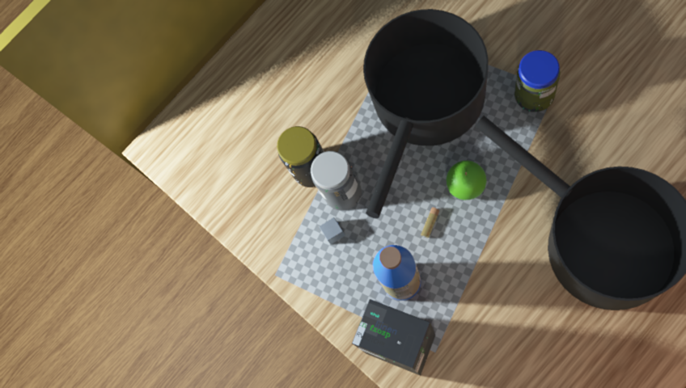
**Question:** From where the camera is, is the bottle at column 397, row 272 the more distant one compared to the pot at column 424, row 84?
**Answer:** no

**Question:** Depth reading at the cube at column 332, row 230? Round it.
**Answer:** 1.3 m

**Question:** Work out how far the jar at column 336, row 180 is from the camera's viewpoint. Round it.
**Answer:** 1.2 m

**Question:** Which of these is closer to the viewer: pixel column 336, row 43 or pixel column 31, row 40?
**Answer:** pixel column 31, row 40

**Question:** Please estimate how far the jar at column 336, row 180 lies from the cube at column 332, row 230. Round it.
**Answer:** 0.1 m

